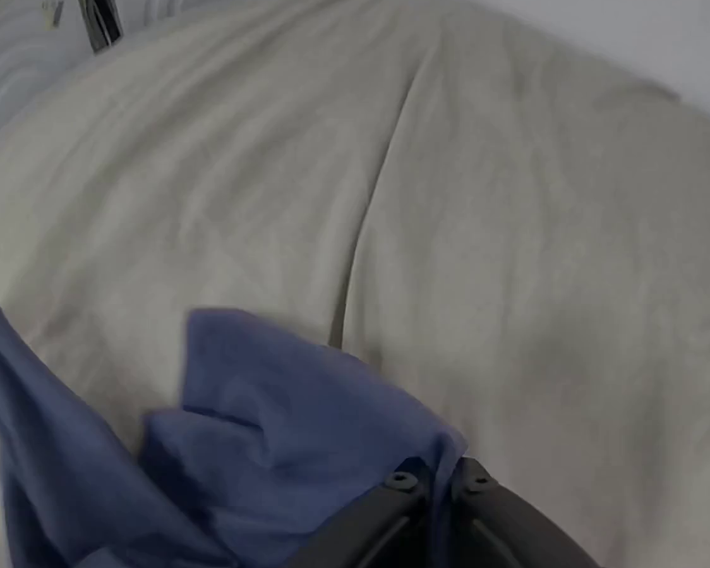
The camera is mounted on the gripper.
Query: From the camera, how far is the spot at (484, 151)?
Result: approximately 10.9 inches
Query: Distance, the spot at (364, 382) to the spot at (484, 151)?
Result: approximately 9.1 inches
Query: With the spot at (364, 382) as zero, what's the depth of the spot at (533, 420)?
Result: approximately 0.9 inches
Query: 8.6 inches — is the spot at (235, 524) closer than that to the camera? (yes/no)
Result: yes
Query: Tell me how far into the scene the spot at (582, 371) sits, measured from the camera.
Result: approximately 6.7 inches
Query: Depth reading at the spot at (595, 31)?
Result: approximately 20.2 inches
